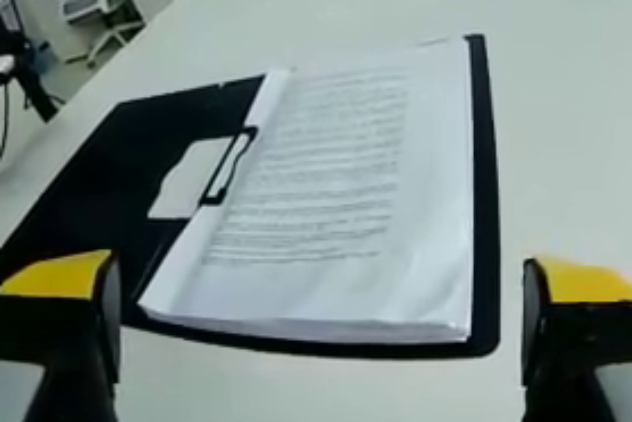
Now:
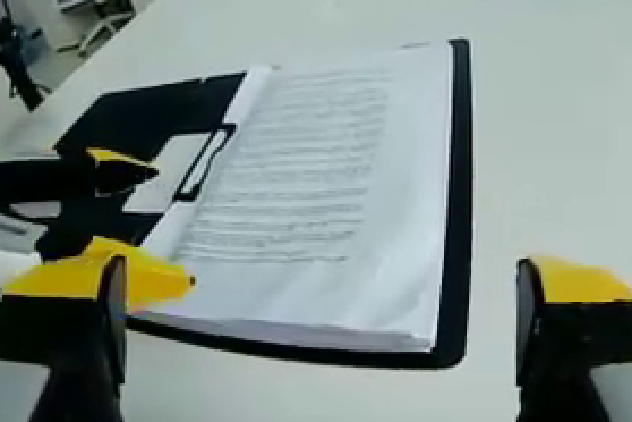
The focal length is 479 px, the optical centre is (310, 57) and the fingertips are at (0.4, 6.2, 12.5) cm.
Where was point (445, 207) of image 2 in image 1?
[472, 200]
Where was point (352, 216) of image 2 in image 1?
[381, 212]
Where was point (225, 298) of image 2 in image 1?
[258, 298]
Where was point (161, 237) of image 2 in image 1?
[190, 241]
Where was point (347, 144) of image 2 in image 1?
[371, 142]
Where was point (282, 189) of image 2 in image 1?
[309, 189]
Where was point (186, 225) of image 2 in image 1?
[215, 229]
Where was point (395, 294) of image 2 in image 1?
[430, 286]
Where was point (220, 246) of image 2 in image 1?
[251, 247]
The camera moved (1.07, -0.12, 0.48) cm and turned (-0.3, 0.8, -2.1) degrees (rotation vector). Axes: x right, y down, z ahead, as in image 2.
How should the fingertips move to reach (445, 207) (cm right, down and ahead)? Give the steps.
In image 1: (472, 200)
Lens distortion: too large to triangulate
Depth by eye ≈ 27.4 cm
Right of the camera ≈ 8.2 cm
Down from the camera ≈ 9.1 cm
Offset = (right, down, depth) − fingertips = (8.2, 9.1, 27.4) − (0.4, 6.2, 12.5) = (7.8, 2.9, 14.9) cm
Between the fingers? no
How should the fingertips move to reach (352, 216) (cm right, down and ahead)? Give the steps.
In image 1: (381, 212)
Lens distortion: too large to triangulate
Depth by eye ≈ 28.7 cm
Right of the camera ≈ 2.6 cm
Down from the camera ≈ 9.9 cm
Offset = (right, down, depth) − fingertips = (2.6, 9.9, 28.7) − (0.4, 6.2, 12.5) = (2.2, 3.7, 16.2) cm
Between the fingers? no
